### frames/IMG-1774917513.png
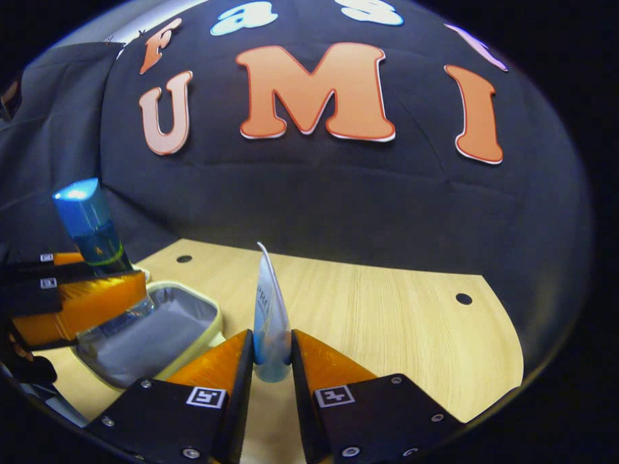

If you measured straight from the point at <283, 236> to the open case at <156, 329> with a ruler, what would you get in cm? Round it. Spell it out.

Forty-five centimetres

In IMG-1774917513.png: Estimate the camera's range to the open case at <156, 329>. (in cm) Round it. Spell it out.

Thirty-two centimetres

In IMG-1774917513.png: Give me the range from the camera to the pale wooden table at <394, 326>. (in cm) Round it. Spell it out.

Forty-one centimetres

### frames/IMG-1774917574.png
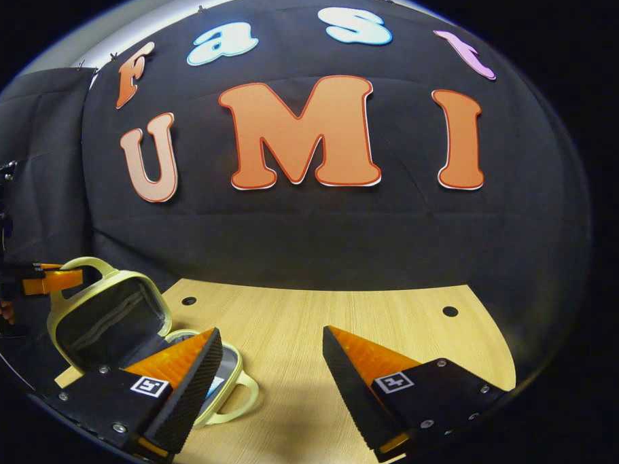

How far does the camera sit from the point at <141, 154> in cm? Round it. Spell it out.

Fifty-two centimetres

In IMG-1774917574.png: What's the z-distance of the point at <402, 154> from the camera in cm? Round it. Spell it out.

Forty-six centimetres

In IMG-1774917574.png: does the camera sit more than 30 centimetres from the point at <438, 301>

Yes

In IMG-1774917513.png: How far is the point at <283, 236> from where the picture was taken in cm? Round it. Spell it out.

Sixty-five centimetres

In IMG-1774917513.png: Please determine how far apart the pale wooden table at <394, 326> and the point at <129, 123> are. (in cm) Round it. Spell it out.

One hundred fifteen centimetres

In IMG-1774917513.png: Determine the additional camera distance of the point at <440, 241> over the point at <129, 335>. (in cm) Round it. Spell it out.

Twenty-six centimetres

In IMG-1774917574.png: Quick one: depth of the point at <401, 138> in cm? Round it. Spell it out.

Forty-four centimetres

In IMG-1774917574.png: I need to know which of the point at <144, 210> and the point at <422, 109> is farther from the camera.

The point at <144, 210>

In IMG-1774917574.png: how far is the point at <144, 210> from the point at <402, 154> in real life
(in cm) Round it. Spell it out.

Eighty-three centimetres

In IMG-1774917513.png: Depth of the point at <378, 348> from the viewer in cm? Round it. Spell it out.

Thirty-five centimetres

